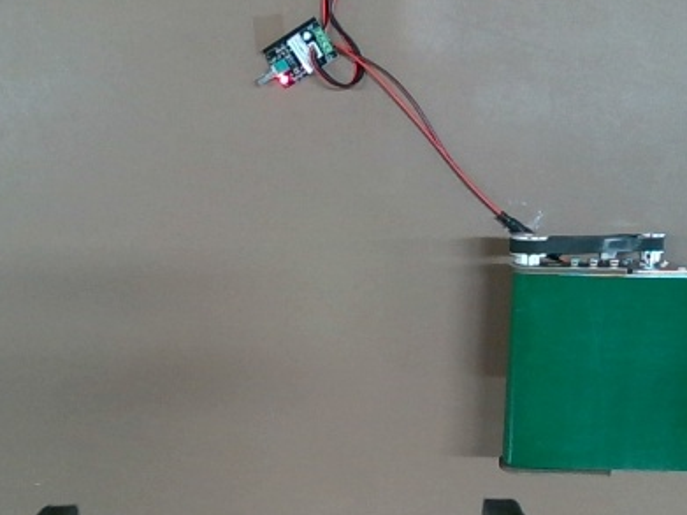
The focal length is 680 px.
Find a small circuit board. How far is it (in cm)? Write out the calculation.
Position in the image: (306, 50)
Edges: (261, 77), (328, 36)
Apparent span = sqrt((328 - 261)^2 + (77 - 36)^2) = 79 px
Real span ≈ 6.2 cm
Distance from the camera = focal length * real span / apparent span = 680 * 6.2 / 79 = 53.4 cm
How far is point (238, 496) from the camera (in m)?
0.598
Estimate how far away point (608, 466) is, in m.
0.506
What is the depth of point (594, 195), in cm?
54.7
